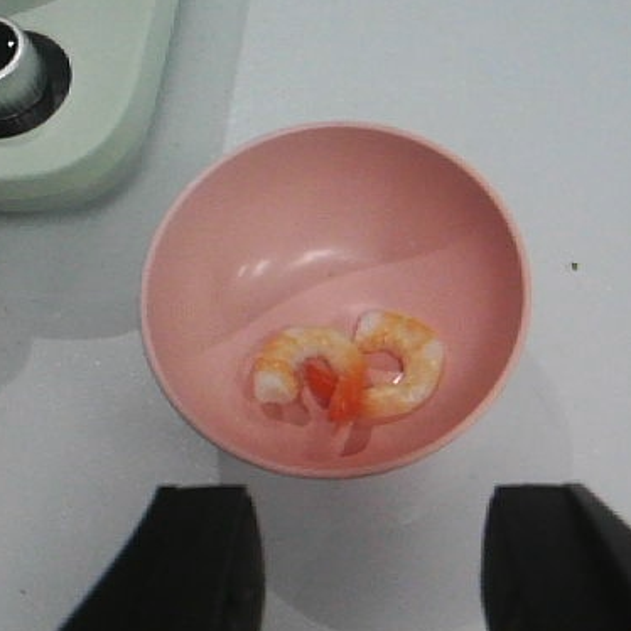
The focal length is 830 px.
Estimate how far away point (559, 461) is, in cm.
32.2
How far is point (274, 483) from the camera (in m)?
0.323
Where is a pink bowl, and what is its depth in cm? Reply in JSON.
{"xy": [321, 225], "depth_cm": 33.8}
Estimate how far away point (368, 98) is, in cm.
39.1
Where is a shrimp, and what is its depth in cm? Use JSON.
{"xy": [385, 331], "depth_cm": 32.7}
